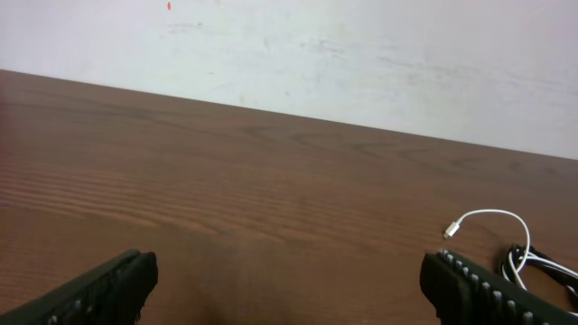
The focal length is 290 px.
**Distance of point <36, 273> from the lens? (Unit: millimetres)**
Roughly 243 millimetres

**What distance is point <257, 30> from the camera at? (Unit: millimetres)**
Roughly 520 millimetres

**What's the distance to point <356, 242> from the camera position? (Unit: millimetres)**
Roughly 336 millimetres

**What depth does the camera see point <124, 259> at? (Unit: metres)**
Roughly 0.083 metres

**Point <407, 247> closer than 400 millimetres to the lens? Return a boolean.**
True

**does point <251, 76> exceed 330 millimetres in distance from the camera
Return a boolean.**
True

